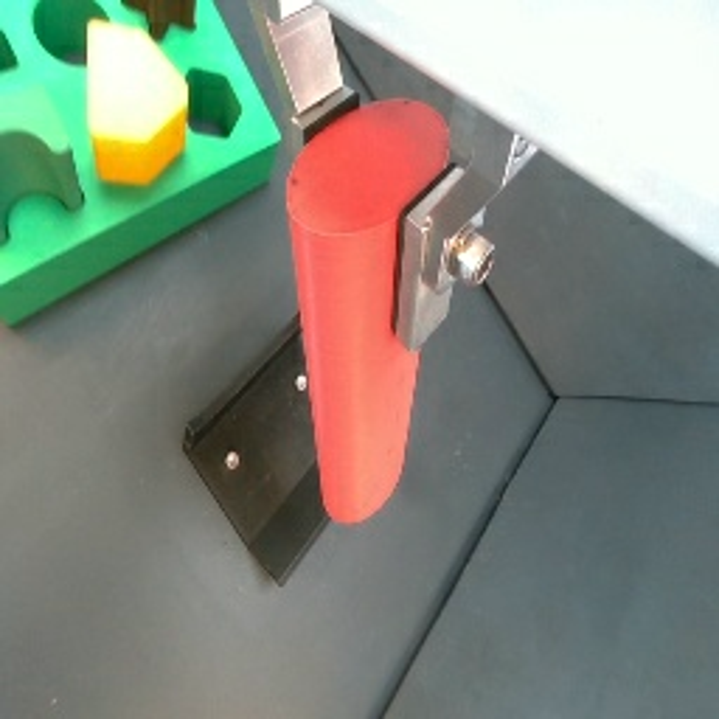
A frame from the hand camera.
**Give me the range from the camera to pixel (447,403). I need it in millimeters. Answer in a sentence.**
Looking through the camera, pixel (447,403) is about 446 mm away.

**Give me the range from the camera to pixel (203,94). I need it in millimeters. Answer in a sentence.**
Looking through the camera, pixel (203,94) is about 380 mm away.

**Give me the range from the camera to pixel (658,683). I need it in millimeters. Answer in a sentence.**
Looking through the camera, pixel (658,683) is about 325 mm away.

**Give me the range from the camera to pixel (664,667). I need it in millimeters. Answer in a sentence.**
Looking through the camera, pixel (664,667) is about 330 mm away.

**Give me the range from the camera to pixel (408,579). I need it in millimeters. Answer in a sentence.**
Looking through the camera, pixel (408,579) is about 389 mm away.

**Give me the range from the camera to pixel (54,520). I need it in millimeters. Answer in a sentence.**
Looking through the camera, pixel (54,520) is about 299 mm away.

